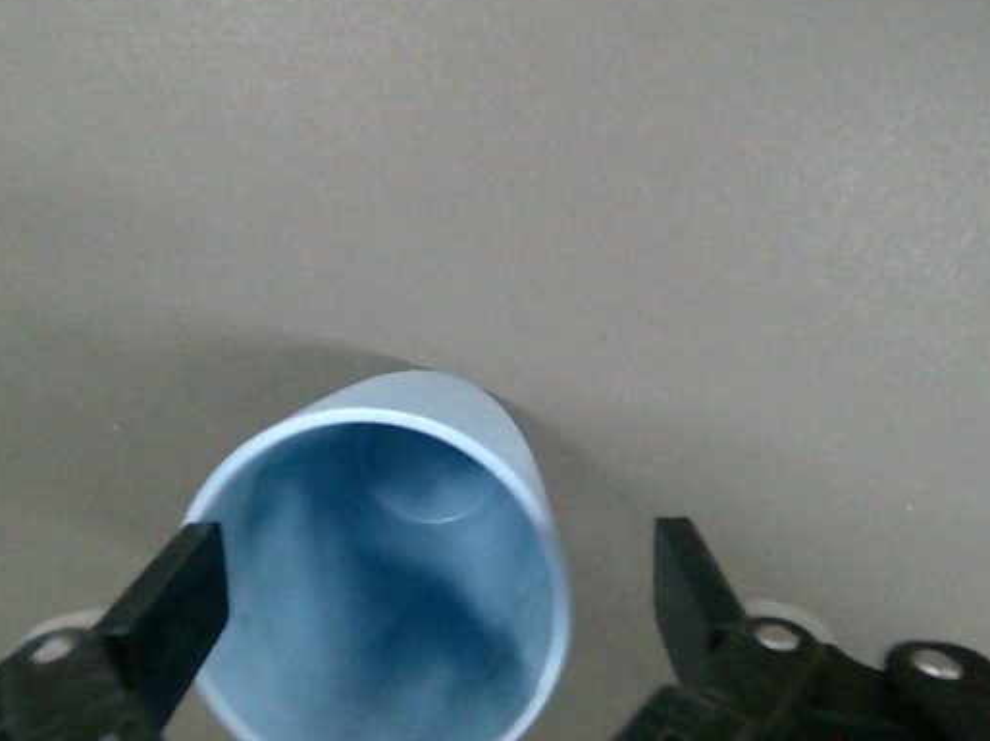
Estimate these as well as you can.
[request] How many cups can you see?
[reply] There is one cup in view.
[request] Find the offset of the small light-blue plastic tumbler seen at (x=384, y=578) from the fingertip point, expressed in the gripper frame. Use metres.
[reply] left by 0.020m, down by 0.025m, forward by 0.046m
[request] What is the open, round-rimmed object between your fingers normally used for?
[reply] It is normally used for holding drinks.
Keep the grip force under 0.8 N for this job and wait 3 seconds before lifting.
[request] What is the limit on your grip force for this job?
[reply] Under 0.8 N
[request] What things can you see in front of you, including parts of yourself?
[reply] A blue cup, a grey surface and black gripper fingers
